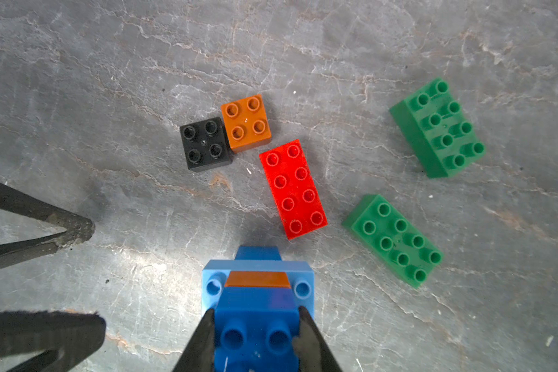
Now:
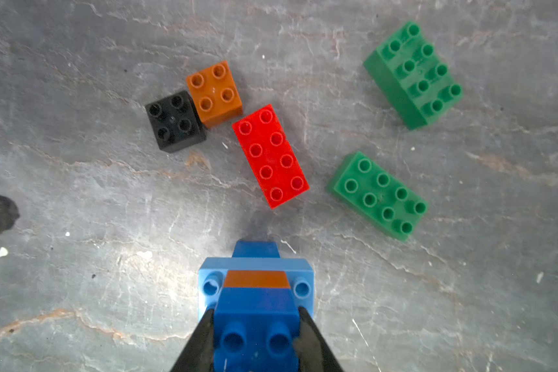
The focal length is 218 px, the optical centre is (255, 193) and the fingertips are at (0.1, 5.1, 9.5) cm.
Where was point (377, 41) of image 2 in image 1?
[404, 91]
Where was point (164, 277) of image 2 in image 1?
[175, 291]
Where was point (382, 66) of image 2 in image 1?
[408, 115]
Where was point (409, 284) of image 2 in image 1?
[417, 330]
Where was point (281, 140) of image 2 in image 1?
[305, 175]
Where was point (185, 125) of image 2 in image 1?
[215, 150]
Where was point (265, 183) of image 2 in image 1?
[286, 215]
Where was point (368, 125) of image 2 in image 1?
[389, 168]
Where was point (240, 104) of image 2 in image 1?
[269, 136]
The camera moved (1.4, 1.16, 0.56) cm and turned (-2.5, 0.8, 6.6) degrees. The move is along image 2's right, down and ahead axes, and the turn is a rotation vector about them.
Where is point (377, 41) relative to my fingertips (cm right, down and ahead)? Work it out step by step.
Same point in image 1: (404, 91)
Lens distortion: small, but non-square pixels can throw off triangulation
Depth by eye ~ 17.2 cm
Right of the camera ~ 9.6 cm
Down from the camera ~ -11.2 cm
From the fingertips = (right, down, depth) - fingertips = (9.6, -11.2, 17.2) - (0.1, 5.1, 9.5) = (9.5, -16.3, 7.7) cm
Between the fingers? no
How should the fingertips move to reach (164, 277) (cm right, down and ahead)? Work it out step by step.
Same point in image 1: (175, 291)
Lens distortion: small
Without the rotation = (175, 291) rotated by (2.5, -0.8, -6.6) degrees = (184, 289)
Disparity in x = 184 - 164 = 20 px
Pixels from centre = 184 - 255 = -71 px
Depth = (focal length * move right - pixels from centre * move ahead) / disparity = (218 * 1.4 - (-71) * 0.56) / 20 = (305.2 - (-39.76)) / 20 = 344.96 / 20 = 17.2 cm
Right of the camera ~ -7.2 cm
Down from the camera ~ 6.1 cm
From the fingertips = (right, down, depth) - fingertips = (-7.2, 6.1, 17.2) - (0.1, 5.1, 9.5) = (-7.3, 1.0, 7.7) cm
Between the fingers? no
